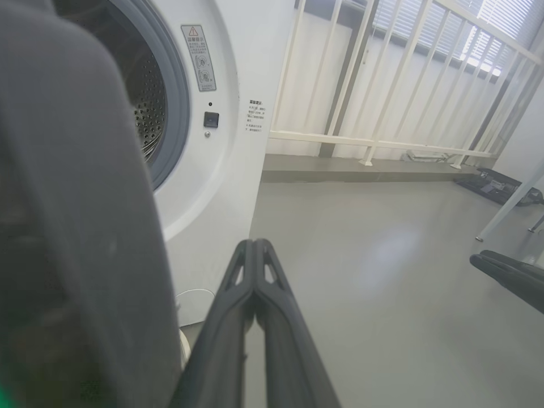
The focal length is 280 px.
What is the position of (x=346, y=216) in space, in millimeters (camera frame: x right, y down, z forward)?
(318, 54, 1224)

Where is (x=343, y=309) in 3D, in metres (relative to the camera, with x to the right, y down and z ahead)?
(0.188, 0.279, 0.755)

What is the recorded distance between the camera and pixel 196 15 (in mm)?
329

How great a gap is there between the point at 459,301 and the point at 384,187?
0.856 meters

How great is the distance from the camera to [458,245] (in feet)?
3.903

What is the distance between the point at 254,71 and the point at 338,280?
2.175 feet

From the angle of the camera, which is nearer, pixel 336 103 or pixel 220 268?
pixel 220 268

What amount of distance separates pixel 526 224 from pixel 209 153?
191.0 centimetres

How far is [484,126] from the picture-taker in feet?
6.214

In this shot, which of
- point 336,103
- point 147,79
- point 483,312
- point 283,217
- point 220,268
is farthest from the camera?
point 336,103

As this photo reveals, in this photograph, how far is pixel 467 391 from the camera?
0.614m

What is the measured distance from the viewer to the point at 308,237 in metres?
1.030

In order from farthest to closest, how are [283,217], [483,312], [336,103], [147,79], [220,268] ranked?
[336,103] → [283,217] → [483,312] → [220,268] → [147,79]

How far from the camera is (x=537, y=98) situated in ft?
6.056

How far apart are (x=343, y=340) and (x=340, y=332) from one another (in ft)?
0.063

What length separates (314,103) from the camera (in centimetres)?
145.6

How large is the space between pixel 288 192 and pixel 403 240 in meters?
0.526

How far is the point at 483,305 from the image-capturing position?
884 mm

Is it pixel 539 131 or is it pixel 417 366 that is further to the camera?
pixel 539 131

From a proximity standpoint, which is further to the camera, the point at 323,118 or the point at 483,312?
the point at 323,118

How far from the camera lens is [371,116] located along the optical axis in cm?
152.9

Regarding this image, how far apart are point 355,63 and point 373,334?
1.209 meters

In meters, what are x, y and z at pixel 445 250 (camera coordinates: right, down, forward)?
(0.683, 0.185, 1.132)
